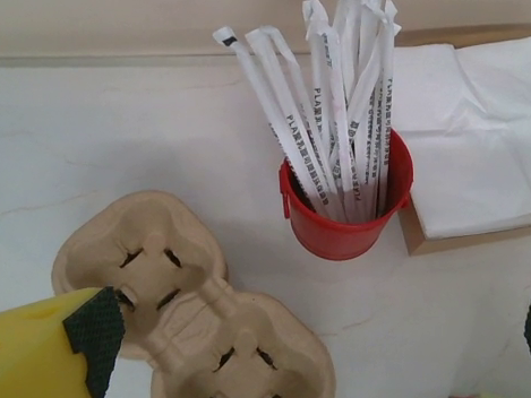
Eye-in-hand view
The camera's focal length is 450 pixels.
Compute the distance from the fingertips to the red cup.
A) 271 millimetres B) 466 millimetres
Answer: A
